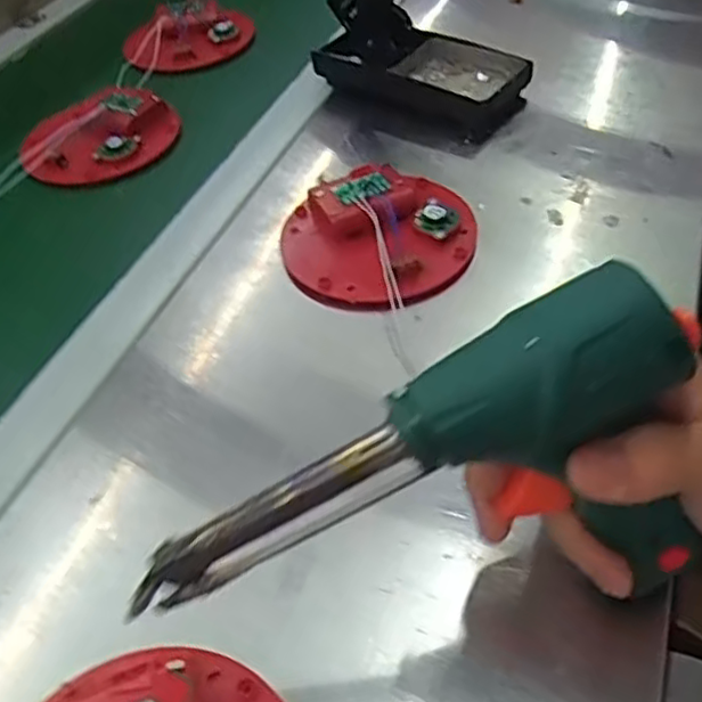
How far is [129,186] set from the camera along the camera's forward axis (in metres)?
0.569

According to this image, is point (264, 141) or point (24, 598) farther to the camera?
point (264, 141)

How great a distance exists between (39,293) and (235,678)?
39.5 cm

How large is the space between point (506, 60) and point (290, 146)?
18.8cm

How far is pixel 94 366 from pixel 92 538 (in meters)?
0.111

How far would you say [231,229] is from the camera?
495 mm

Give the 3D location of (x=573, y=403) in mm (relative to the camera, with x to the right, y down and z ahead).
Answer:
(64, 15, 211)

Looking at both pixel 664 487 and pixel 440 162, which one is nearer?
pixel 664 487

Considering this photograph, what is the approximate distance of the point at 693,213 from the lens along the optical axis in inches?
17.76

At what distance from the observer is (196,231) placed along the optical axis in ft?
1.632

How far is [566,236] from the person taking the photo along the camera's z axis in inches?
17.89

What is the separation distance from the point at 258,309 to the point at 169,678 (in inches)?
8.56

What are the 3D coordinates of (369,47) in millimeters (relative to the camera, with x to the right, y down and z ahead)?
(16, -252, 603)

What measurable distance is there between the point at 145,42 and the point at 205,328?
385mm

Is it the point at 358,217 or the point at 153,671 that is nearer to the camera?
the point at 153,671

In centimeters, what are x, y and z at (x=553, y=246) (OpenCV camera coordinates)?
(12.5, -6.5, 45.0)

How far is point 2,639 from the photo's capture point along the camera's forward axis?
0.319 meters

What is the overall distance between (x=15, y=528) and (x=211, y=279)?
0.180m

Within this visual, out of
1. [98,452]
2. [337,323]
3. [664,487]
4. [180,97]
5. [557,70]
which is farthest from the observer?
[557,70]

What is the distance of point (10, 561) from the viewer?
1.127 ft

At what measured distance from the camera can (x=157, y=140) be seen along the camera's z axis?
59.1cm

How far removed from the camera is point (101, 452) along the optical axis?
1.240 ft

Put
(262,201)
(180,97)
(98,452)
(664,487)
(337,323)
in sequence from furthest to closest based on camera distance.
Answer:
(180,97)
(262,201)
(337,323)
(98,452)
(664,487)
